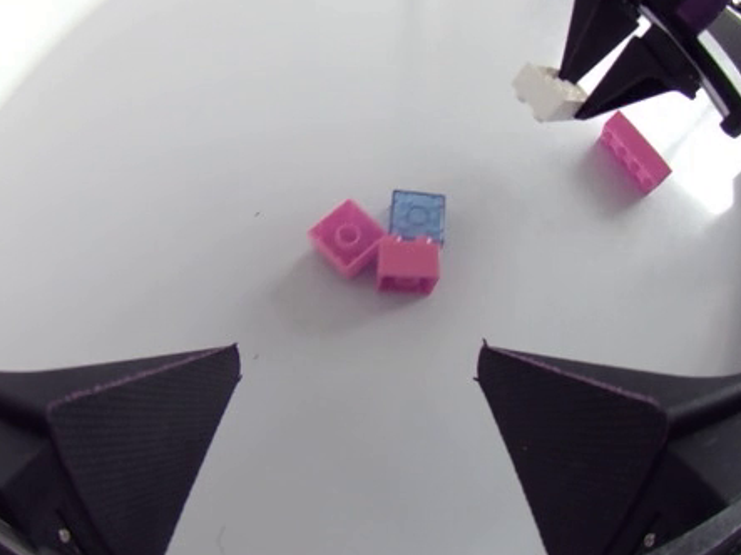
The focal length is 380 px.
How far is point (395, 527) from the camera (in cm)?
16.7
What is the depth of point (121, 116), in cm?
27.9
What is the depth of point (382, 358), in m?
0.202
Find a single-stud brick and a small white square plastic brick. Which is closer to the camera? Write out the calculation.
Single-stud brick: at (345, 234), depth ≈ 20.9 cm
Small white square plastic brick: at (552, 96), depth ≈ 18.3 cm
Compare the depths: 18.3 < 20.9
Answer: small white square plastic brick
